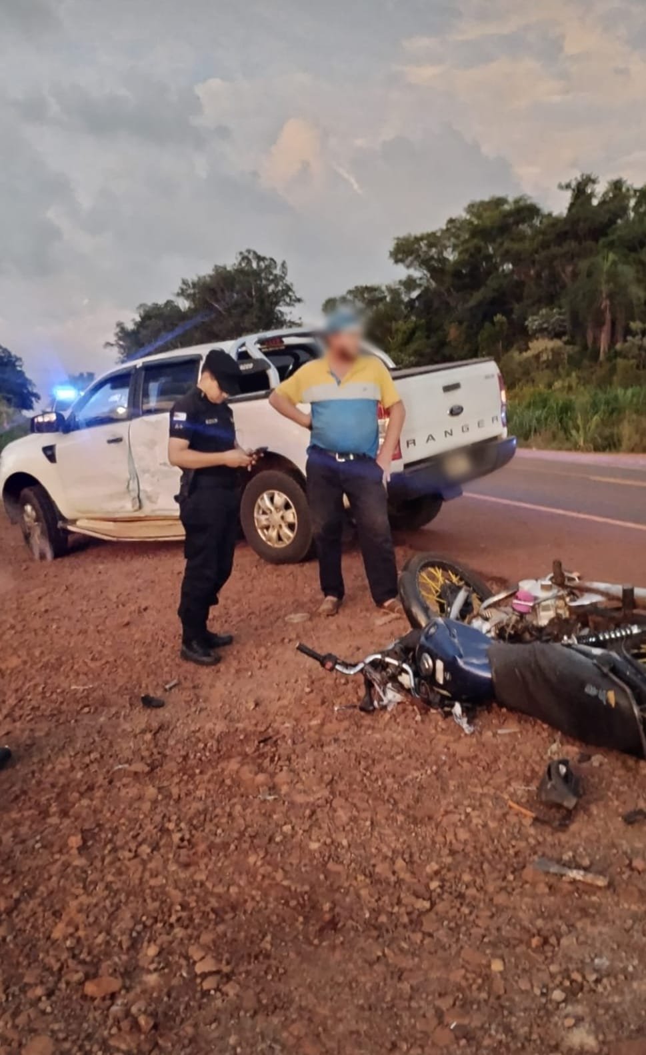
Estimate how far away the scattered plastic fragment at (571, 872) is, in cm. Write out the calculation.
Endpoints: (534, 863), (608, 884)
True size ≈ 23.6 cm
Size in the image = √((608 - 534)² + (884 - 863)²) = 77 px
Focal length ≈ 890 px
Distance = focal length × true size / size in the image = 890 × 23.6 / 77 = 272.8 cm
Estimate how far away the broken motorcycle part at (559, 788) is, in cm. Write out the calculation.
Endpoints: (564, 759), (564, 810)
True size ≈ 17.9 cm
Size in the image = 810 - 759 = 51 px
Distance = focal length × true size / size in the image = 890 × 17.9 / 51 = 312.4 cm
